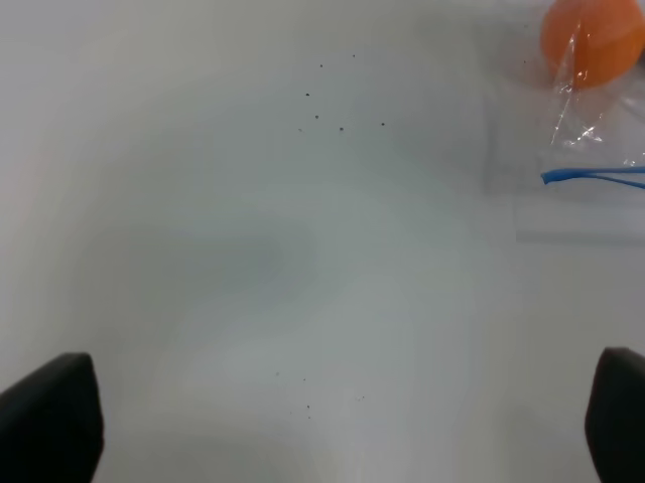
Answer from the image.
How far apart are the jaw tips and the blue zipper strip at pixel (569, 173)? No need to be exact. Say it as you would aloud.
Answer: Thirty-eight centimetres
How far apart are the jaw tips and the orange at pixel (597, 50)? No need to be exact. Say it as you would aloud.
Answer: Forty-four centimetres
